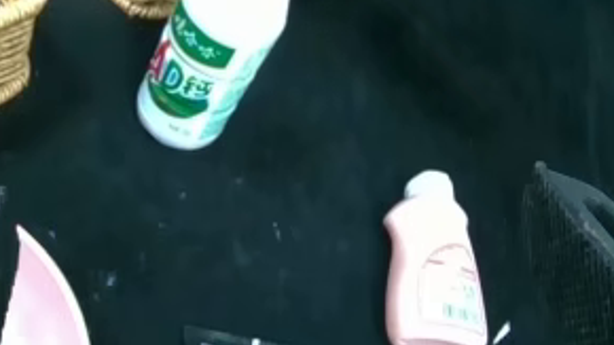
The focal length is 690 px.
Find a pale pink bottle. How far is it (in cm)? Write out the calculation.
Position in the image: (435, 307)
Edge pixels: (391, 268), (476, 266)
Size in the image = √((476 - 391)² + (268 - 266)²) = 85 px
Physical size ≈ 4.7 cm
Depth = focal length · physical size / size in the image = 690 · 4.7 / 85 = 38.2 cm
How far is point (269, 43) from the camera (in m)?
0.320
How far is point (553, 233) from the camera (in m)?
0.109
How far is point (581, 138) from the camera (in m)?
0.514
